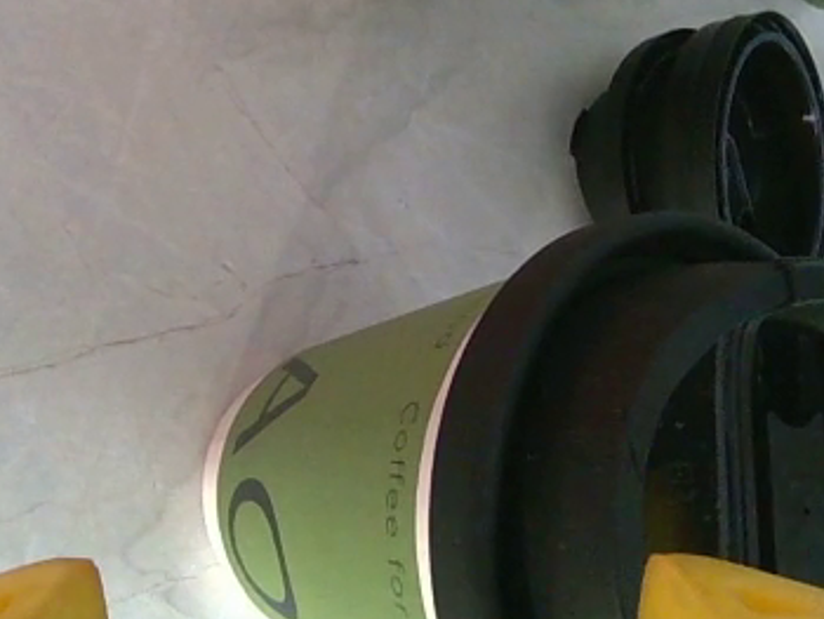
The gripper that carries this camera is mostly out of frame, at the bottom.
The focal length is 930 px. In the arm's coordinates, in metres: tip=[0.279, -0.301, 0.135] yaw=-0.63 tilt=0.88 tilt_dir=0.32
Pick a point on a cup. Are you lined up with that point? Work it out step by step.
Cup: at (377, 502)
Going straight down, the gripper lands at: (39, 541)
Gap right in the image ≈ 0.020 m
Gap up in the image ≈ 0.008 m
Image right, in the arm's axes = (cos(yaw), sin(yaw)) = (cos(-0.63), sin(-0.63)) = (0.808, -0.589)
Image up, in the arm's axes = (-sin(yaw), cos(yaw)) = (0.589, 0.808)
Move = gap right * image right + gap up * image up = 0.020 * (0.808, -0.589) + 0.008 * (0.589, 0.808) = (0.021, -0.005) m
Target = tip + move = (0.279, -0.301) + (0.021, -0.005) = (0.300, -0.306) m
Distance to move = sqrt(0.021^2 + (-0.005)^2) = 0.022 m
Lined up (within 0.02 m)? 0.022 >= 0.02, so no
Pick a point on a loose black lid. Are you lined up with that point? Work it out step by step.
Loose black lid: at (719, 123)
Going straight down, the gripper lands at: (39, 541)
Gap right in the image ≈ 0.146 m
Gap up in the image ≈ 0.097 m
Image right, in the arm's axes = (cos(yaw), sin(yaw)) = (cos(-0.63), sin(-0.63)) = (0.808, -0.589)
Image up, in the arm's axes = (-sin(yaw), cos(yaw)) = (0.589, 0.808)
Move = gap right * image right + gap up * image up = 0.146 * (0.808, -0.589) + 0.097 * (0.589, 0.808) = (0.175, -0.008) m
Target = tip + move = (0.279, -0.301) + (0.175, -0.008) = (0.454, -0.309) m
Distance to move = sqrt(0.175^2 + (-0.008)^2) = 0.175 m
Lined up (within 0.02 m)? 0.175 >= 0.02, so no
